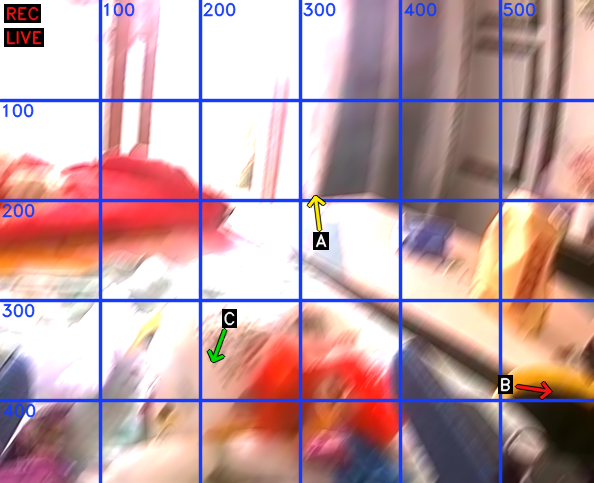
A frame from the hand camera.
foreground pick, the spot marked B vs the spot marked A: the spot marked B
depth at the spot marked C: 0.24 m
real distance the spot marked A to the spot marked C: 1.89 m
